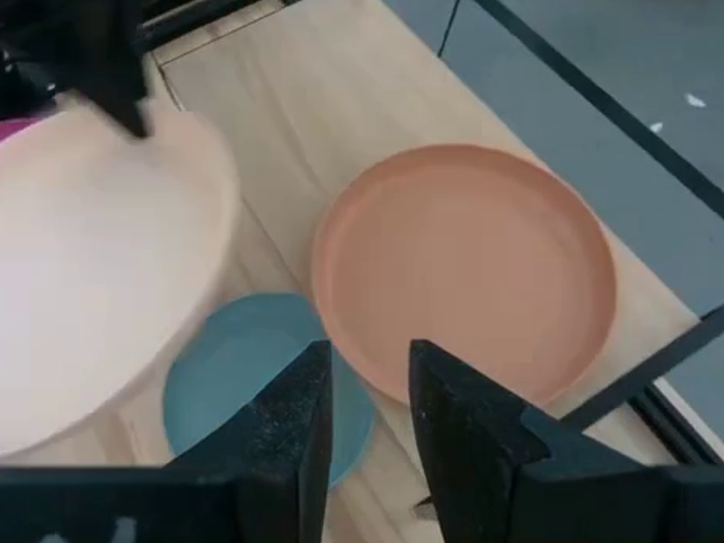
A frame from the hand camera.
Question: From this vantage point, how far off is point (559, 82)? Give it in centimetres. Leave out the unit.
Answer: 189.5

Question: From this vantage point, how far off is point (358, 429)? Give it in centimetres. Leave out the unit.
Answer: 44.4

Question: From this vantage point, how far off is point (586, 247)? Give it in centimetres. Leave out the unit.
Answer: 32.5

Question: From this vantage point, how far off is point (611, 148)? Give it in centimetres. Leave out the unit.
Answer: 176.0

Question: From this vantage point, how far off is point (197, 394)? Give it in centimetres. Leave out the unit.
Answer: 45.3

